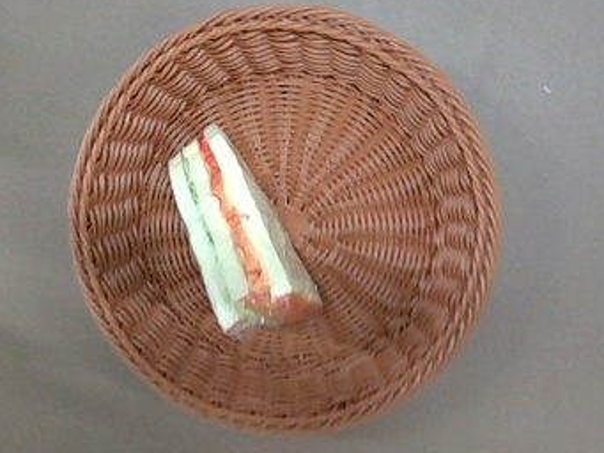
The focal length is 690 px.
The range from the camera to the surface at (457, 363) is 53cm.
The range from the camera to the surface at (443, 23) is 50cm.
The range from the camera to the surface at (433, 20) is 50cm.
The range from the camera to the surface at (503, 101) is 50cm.
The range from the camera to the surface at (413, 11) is 50cm.
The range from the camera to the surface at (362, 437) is 54cm.
